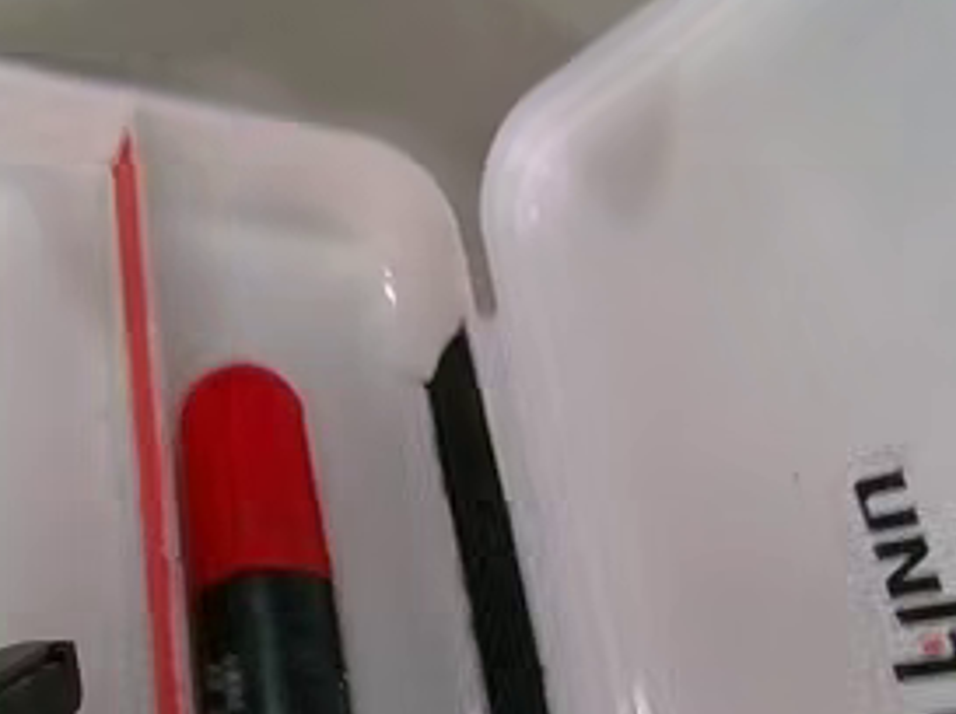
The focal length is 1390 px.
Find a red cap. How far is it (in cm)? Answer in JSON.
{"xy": [250, 477], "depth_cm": 17.4}
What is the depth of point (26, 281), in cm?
18.8
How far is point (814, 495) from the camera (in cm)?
16.3
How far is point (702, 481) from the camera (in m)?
0.176
